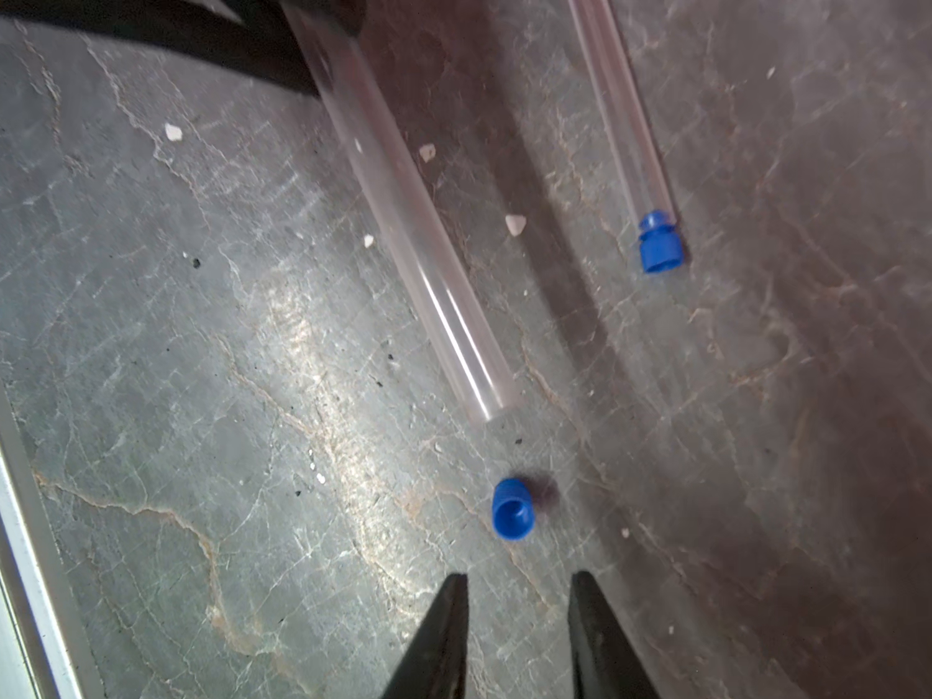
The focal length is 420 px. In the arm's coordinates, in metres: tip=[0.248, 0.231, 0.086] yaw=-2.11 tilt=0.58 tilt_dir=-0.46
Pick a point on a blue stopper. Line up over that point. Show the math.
Blue stopper: at (513, 511)
Spot straight below the gripper: (523, 529)
Error right in the image ≈ -0.004 m
Error up in the image ≈ 0.007 m
Image right, in the arm's axes = (cos(yaw), sin(yaw)) = (cos(-2.11), sin(-2.11)) = (-0.513, -0.858)
Image up, in the arm's axes = (-sin(yaw), cos(yaw)) = (0.858, -0.513)
Move = error right × image right + error up × image up = -0.004 × (-0.513, -0.858) + 0.007 × (0.858, -0.513) = (0.008, 0.000) m
Goal = tip + move = (0.248, 0.231) + (0.008, 0.000) = (0.256, 0.231) m
Distance to move = √(0.008² + 0.000²) = 0.008 m
Lined up before the move (within 0.02 m)? 0.008 < 0.02, so yes
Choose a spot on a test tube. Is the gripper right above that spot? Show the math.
Test tube: at (662, 255)
Spot straight below the gripper: (523, 529)
Error right in the image ≈ 0.052 m
Error up in the image ≈ 0.099 m
Image right, in the arm's axes = (cos(yaw), sin(yaw)) = (cos(-2.11), sin(-2.11)) = (-0.513, -0.858)
Image up, in the arm's axes = (-sin(yaw), cos(yaw)) = (0.858, -0.513)
Move = error right × image right + error up × image up = 0.052 × (-0.513, -0.858) + 0.099 × (0.858, -0.513) = (0.058, -0.095) m
Goal = tip + move = (0.248, 0.231) + (0.058, -0.095) = (0.306, 0.136) m
Distance to move = √(0.058² + (-0.095)²) = 0.111 m
Lined up (within 0.02 m)? 0.111 ≥ 0.02, so no
